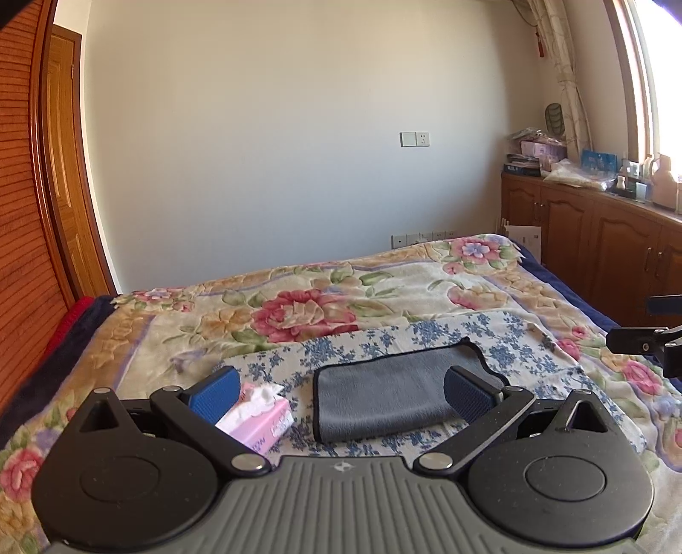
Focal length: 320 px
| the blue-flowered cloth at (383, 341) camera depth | 63.6 cm |
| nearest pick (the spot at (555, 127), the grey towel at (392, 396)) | The grey towel at (392, 396) |
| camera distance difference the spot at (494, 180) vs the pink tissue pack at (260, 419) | 137.7 cm |
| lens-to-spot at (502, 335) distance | 59.9 cm |
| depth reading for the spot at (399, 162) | 166.4 cm |
